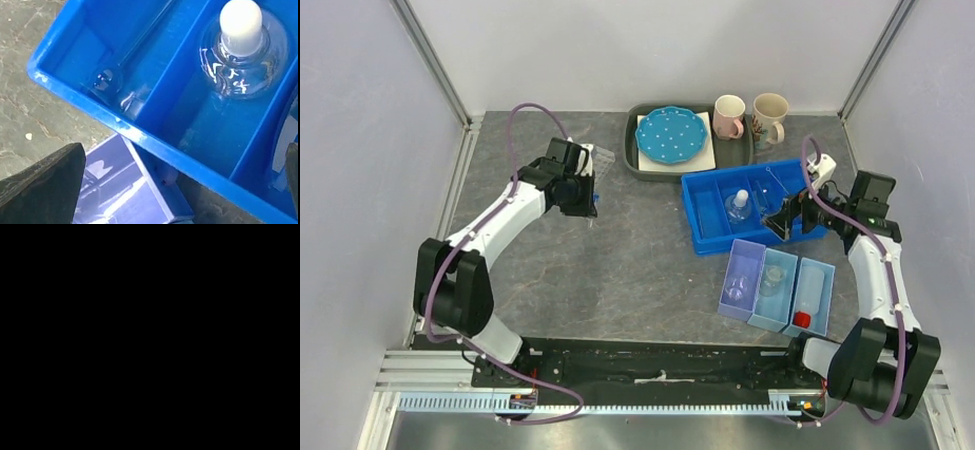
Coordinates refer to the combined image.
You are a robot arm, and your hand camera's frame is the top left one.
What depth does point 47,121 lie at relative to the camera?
36.2 centimetres

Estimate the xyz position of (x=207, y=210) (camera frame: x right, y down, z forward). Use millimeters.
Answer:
(50, 83, 297)

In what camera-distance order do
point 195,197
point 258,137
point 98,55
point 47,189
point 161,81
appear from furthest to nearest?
1. point 98,55
2. point 195,197
3. point 161,81
4. point 258,137
5. point 47,189

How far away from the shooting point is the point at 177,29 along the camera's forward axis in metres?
0.339

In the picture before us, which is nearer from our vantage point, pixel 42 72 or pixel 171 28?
pixel 42 72

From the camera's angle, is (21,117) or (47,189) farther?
(21,117)

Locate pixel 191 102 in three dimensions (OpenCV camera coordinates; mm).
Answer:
(38, -8, 316)

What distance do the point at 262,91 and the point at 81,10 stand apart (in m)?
0.154

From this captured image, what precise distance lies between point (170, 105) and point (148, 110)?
0.039 metres

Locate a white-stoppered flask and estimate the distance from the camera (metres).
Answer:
[243,50], 0.240 metres

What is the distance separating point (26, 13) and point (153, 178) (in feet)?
0.851

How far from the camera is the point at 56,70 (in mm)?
294

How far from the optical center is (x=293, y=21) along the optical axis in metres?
0.307

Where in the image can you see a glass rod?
(137, 39)

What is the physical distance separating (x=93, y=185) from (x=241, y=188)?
0.505ft

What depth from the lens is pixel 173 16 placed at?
0.343 meters

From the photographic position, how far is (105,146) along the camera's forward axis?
26.6 cm

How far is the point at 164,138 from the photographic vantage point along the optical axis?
12.39 inches

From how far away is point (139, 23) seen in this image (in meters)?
0.346
